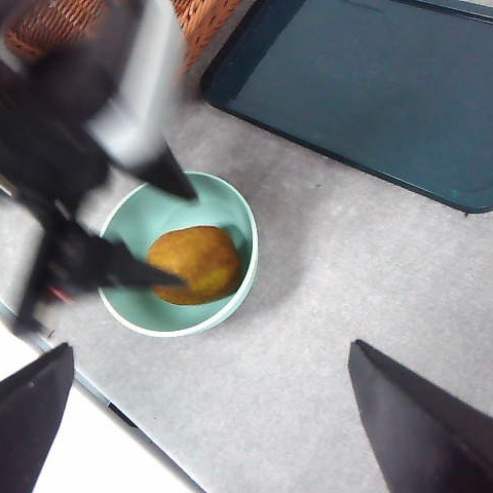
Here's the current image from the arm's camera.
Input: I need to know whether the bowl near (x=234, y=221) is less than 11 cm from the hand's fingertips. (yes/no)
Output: no
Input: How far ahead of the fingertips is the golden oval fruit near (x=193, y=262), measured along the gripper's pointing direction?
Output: 19.0 cm
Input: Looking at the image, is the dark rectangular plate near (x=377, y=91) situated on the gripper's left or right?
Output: right
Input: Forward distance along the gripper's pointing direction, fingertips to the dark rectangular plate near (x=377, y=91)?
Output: 28.7 cm
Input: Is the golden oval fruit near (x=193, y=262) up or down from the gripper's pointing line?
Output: down
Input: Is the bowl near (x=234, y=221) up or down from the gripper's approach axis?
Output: down
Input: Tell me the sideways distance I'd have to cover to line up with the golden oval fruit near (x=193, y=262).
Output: 1.3 cm to the left
